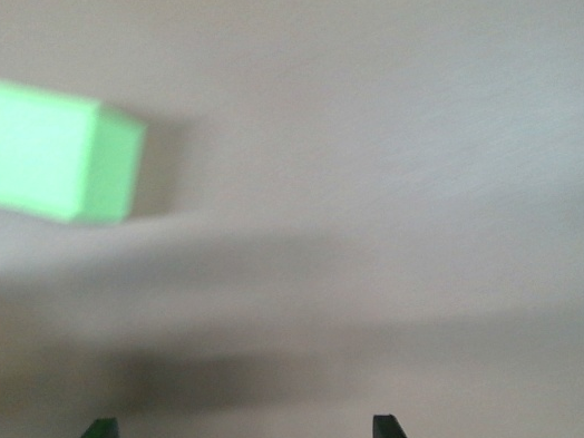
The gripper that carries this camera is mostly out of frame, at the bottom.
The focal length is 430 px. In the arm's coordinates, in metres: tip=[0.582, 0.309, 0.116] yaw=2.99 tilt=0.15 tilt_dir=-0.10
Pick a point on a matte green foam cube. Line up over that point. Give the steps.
Matte green foam cube: at (56, 156)
Going straight down, the gripper lands at: (284, 334)
Offset right in the picture ≈ -0.111 m
Offset up in the picture ≈ 0.110 m
Picture right, in the arm's axes = (cos(yaw), sin(yaw)) = (cos(2.99), sin(2.99)) = (-0.989, 0.151)
Picture up, in the arm's axes = (-sin(yaw), cos(yaw)) = (-0.151, -0.989)
Move = offset right × picture right + offset up × picture up = -0.111 × (-0.989, 0.151) + 0.110 × (-0.151, -0.989) = (0.093, -0.126) m
New position = tip + move = (0.582, 0.309) + (0.093, -0.126) = (0.675, 0.183) m
Distance to move = √(0.093² + (-0.126)²) = 0.157 m
Lined up before moving (within 0.02 m)? 0.157 ≥ 0.02, so no
